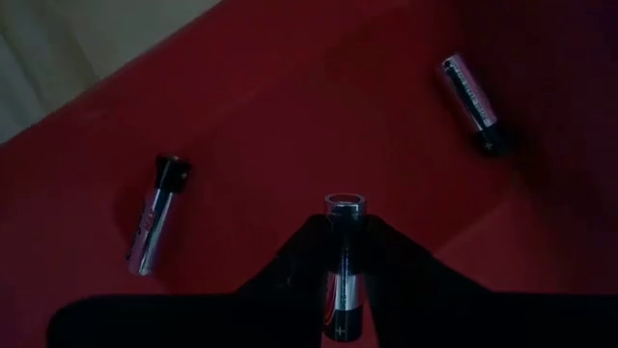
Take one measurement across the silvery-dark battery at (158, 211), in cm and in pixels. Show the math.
Real span ≈ 5.3 cm
Endpoints: (140, 275), (175, 156)
Span in pixels = √((175 - 140)² + (275 - 156)²) = 124 px
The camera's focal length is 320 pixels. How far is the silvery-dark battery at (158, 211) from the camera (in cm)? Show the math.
Distance = focal length × real span / span in pixels = 320 × 5.3 / 124 = 13.7 cm
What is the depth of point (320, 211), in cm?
14.5
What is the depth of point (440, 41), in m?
0.141
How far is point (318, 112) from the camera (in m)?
0.142
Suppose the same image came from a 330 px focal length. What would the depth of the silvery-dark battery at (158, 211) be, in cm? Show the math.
Distance = focal length × real span / span in pixels = 330 × 5.3 / 124 = 14.1 cm
